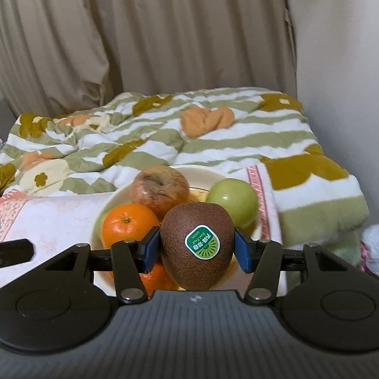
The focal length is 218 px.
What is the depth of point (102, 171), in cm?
75.6
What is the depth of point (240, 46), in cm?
110.8
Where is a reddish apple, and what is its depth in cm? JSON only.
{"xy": [160, 188], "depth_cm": 23.5}
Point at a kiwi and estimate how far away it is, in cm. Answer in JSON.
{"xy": [197, 246], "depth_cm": 11.6}
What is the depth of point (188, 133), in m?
0.790
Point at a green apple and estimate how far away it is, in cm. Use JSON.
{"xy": [233, 200], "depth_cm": 19.9}
